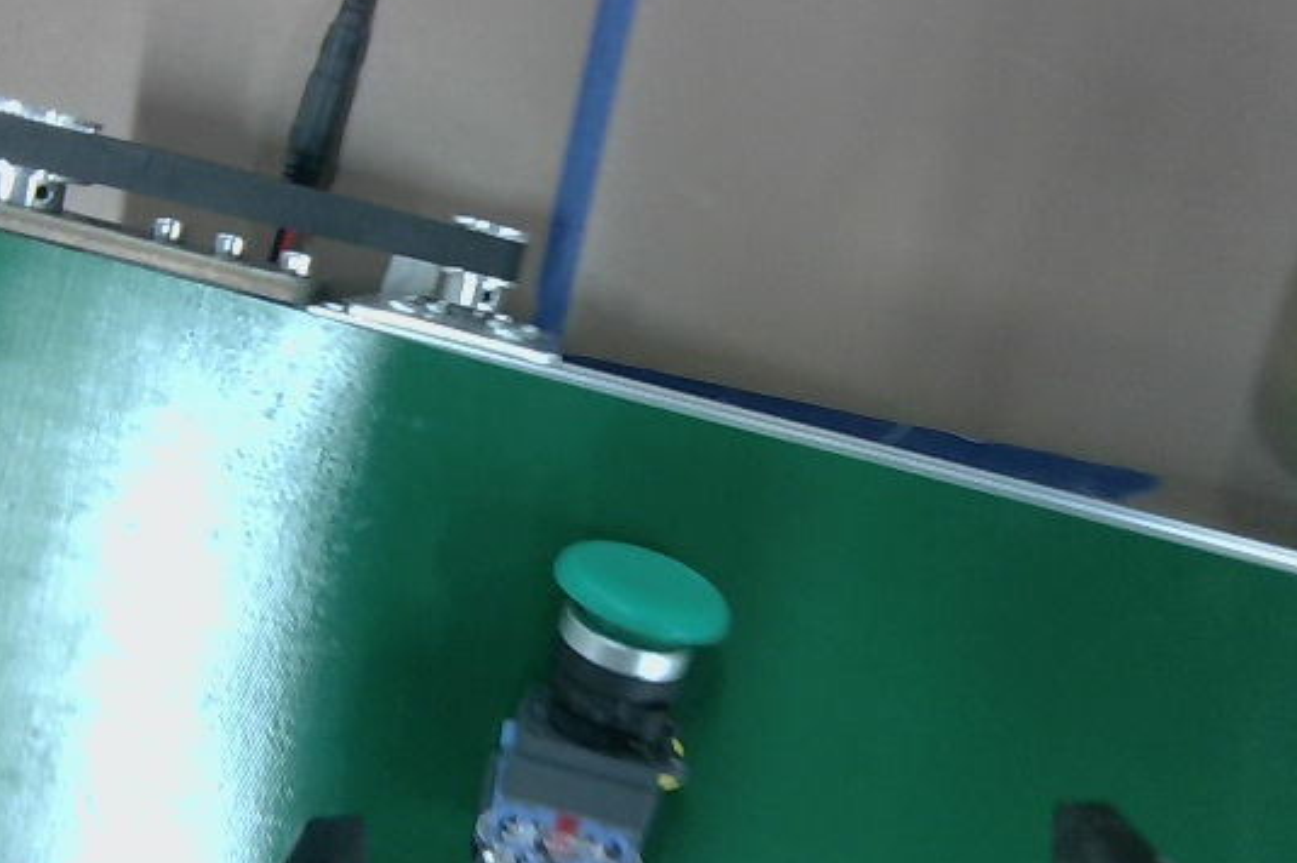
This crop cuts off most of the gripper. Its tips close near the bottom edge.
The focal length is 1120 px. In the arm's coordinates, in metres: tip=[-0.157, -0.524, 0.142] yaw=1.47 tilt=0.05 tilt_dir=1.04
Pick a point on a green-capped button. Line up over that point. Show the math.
Green-capped button: pixel (646, 597)
Spot straight below the gripper: (655, 647)
Offset right in the image: about -0.002 m
Offset up in the image: about 0.010 m
Image right, in the arm's axes = (cos(yaw), sin(yaw)) = (cos(1.47), sin(1.47)) = (0.101, 0.995)
Image up, in the arm's axes = (-sin(yaw), cos(yaw)) = (-0.995, 0.101)
Move = offset right * image right + offset up * image up = -0.002 * (0.101, 0.995) + 0.010 * (-0.995, 0.101) = (-0.010, -0.001) m
New position = tip + move = (-0.157, -0.524) + (-0.010, -0.001) = (-0.167, -0.525) m
Length of the move = sqrt((-0.010)^2 + (-0.001)^2) = 0.010 m
Lined up before the move (within 0.02 m)? 0.010 < 0.02, so yes
